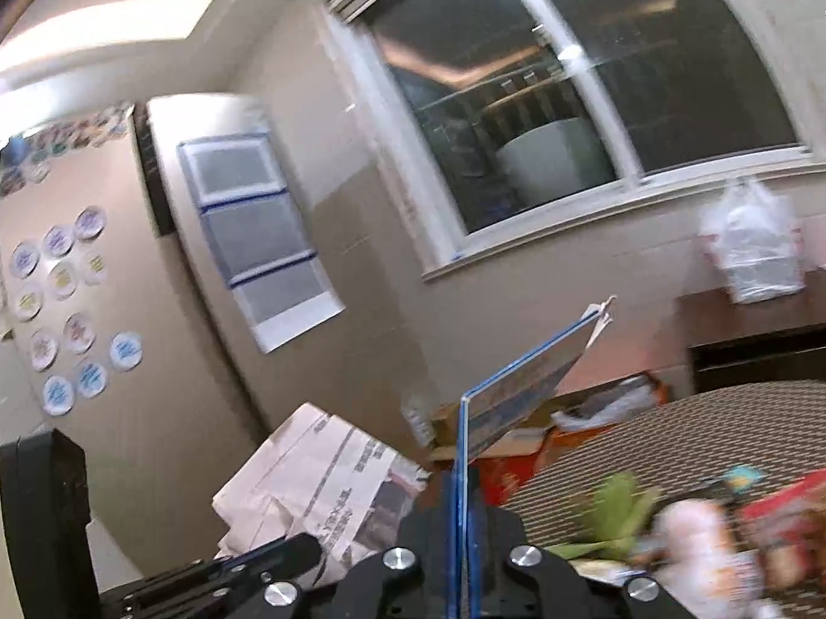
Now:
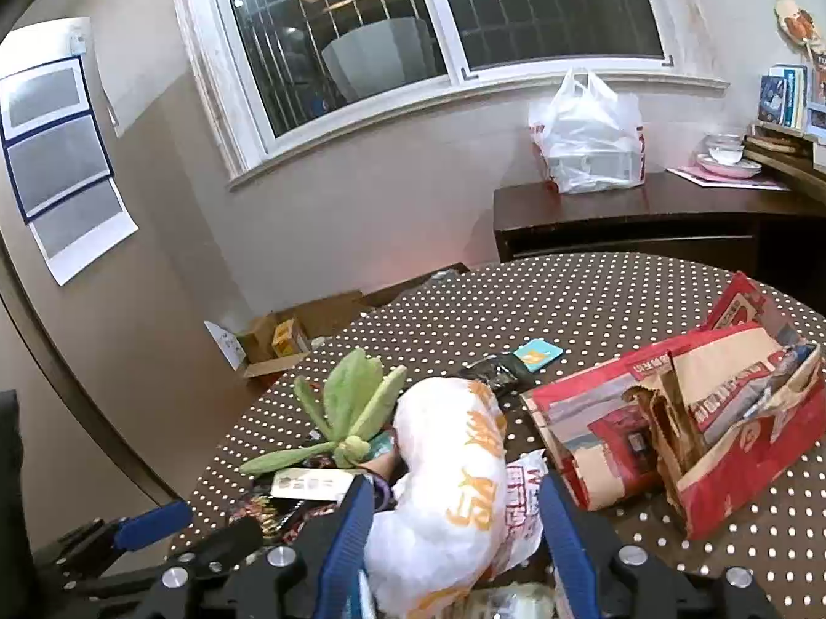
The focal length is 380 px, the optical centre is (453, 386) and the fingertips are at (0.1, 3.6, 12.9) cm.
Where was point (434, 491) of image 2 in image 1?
[698, 576]
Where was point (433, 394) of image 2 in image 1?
[687, 512]
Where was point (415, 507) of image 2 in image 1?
[688, 586]
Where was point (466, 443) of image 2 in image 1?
[715, 546]
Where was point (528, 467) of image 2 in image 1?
[745, 562]
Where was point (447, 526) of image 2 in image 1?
[707, 596]
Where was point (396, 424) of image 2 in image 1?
[658, 531]
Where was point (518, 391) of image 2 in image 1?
[733, 507]
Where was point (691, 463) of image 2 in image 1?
out of view
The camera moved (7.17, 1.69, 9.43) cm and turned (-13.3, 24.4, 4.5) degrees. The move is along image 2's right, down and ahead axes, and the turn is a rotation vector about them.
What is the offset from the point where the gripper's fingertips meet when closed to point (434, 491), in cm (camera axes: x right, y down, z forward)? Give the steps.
Match in image 1: (698, 576)
Lens distortion: too large to triangulate
Depth by eye ~ 13.9 cm
Right of the camera = (x - centre x) * depth / focal length = (434 - 453) * 13.9 / 380 = -0.7 cm
Down from the camera = (y - centre y) * depth / focal length = (491 - 386) * 13.9 / 380 = 3.8 cm
Offset = (right, down, depth) - fingertips = (-0.7, 3.8, 13.9) - (0.1, 3.6, 12.9) = (-0.8, 0.2, 1.0) cm
Between the fingers? maybe
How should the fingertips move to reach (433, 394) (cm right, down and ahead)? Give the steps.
Match in image 1: (687, 512)
Lens distortion: too large to triangulate
Depth by eye ~ 18.0 cm
Right of the camera = (x - centre x) * depth / focal length = (433 - 453) * 18.0 / 380 = -0.9 cm
Down from the camera = (y - centre y) * depth / focal length = (394 - 386) * 18.0 / 380 = 0.4 cm
Offset = (right, down, depth) - fingertips = (-0.9, 0.4, 18.0) - (0.1, 3.6, 12.9) = (-1.0, -3.2, 5.1) cm
Between the fingers? no
